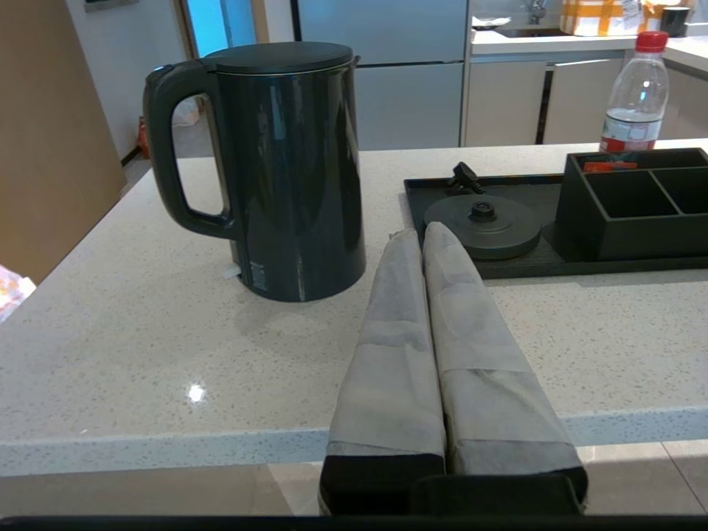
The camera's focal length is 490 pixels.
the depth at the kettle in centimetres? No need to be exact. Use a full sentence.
Measured from the camera, the kettle is 43cm away.
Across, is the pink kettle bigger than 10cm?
This image doesn't seem to have a pink kettle in it.
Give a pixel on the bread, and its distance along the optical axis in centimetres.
The camera can't see the bread from here.
